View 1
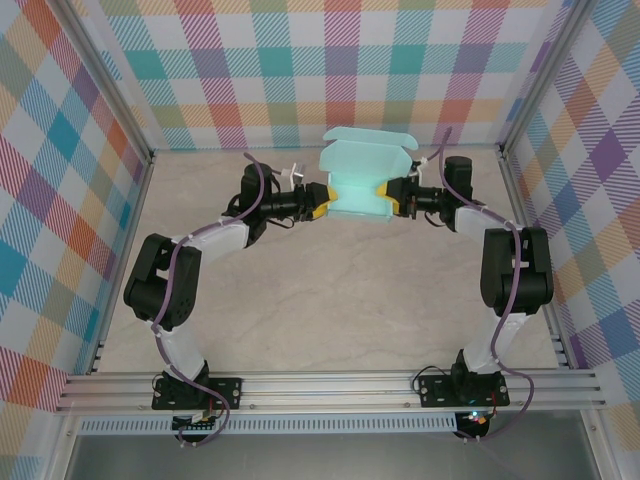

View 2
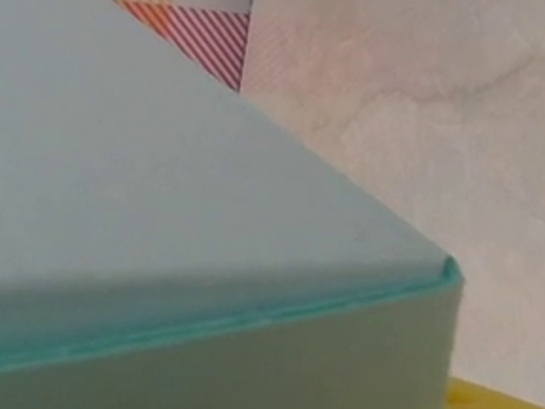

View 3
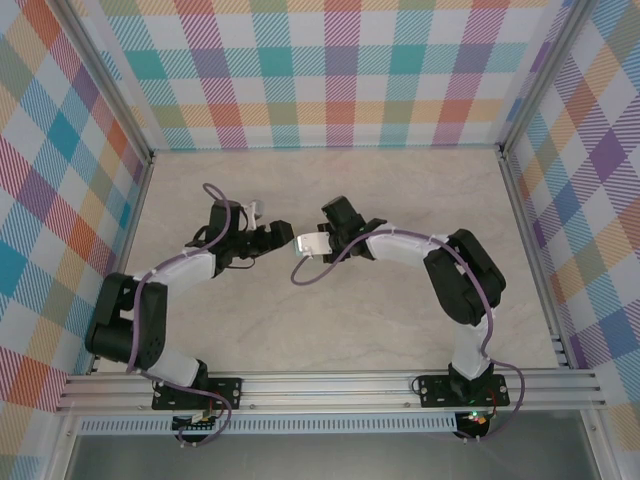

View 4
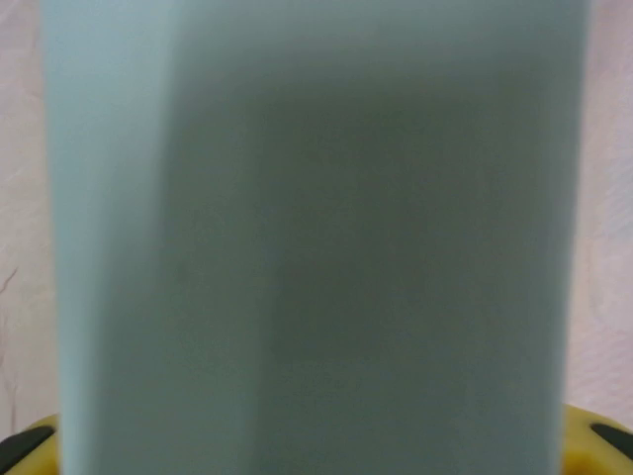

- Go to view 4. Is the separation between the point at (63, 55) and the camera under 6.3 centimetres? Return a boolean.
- False
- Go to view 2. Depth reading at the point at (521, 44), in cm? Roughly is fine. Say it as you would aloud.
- Thirty-four centimetres
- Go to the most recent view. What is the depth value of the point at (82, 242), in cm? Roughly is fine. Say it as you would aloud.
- Ten centimetres
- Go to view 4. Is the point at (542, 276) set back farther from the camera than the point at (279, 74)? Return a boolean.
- True
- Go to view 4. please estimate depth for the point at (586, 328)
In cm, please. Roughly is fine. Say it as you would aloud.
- Twenty-five centimetres
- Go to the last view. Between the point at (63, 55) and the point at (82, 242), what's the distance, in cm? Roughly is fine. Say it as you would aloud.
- Five centimetres
